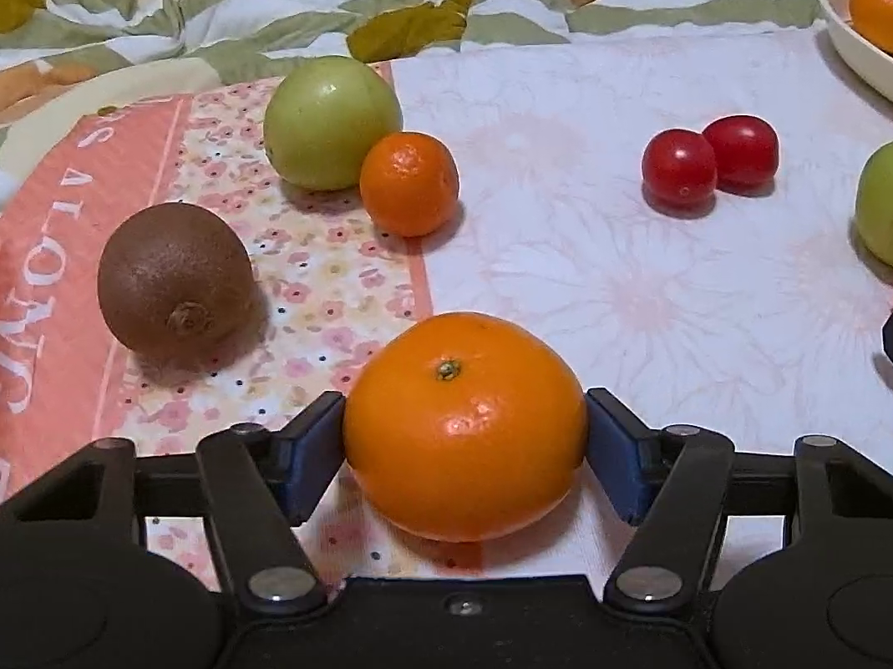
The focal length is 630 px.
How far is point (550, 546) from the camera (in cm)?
14.6
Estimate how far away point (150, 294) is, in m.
0.167
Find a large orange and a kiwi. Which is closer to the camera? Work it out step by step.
Large orange: pixel (464, 425), depth ≈ 12.2 cm
Kiwi: pixel (176, 275), depth ≈ 17.1 cm
Comparison: 12.2 < 17.1
Answer: large orange
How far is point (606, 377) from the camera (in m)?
0.182
